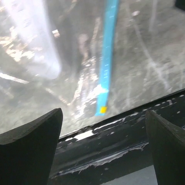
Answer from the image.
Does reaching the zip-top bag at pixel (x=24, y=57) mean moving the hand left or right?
Left.
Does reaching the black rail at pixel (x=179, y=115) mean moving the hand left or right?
Right.
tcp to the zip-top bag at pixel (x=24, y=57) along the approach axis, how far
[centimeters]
10.4 cm.
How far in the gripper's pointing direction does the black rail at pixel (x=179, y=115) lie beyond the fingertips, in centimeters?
7.0 cm.
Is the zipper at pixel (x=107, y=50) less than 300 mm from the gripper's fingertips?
Yes.
